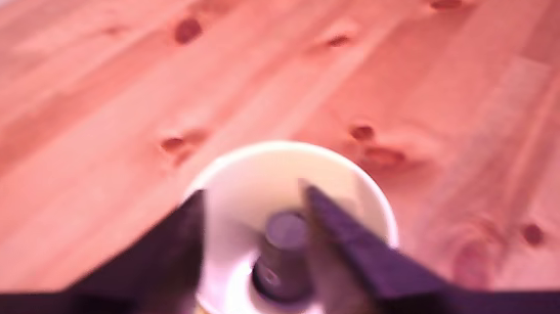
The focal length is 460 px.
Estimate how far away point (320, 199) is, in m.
0.117
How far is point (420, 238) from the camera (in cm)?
25.0
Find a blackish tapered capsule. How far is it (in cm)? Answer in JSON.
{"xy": [285, 255], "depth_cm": 20.0}
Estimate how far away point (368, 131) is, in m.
0.311
